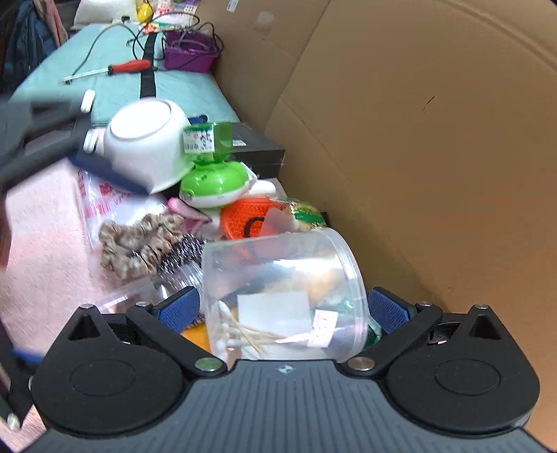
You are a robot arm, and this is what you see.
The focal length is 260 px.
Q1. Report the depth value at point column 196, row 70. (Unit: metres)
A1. Roughly 0.519 m from the viewpoint.

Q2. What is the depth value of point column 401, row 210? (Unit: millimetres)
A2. Roughly 208 mm.

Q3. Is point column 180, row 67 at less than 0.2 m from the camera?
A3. No.

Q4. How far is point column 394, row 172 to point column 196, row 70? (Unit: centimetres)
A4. About 54.3 cm.

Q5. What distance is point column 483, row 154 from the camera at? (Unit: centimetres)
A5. 14.1 cm.

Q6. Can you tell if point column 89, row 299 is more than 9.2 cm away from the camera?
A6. Yes.

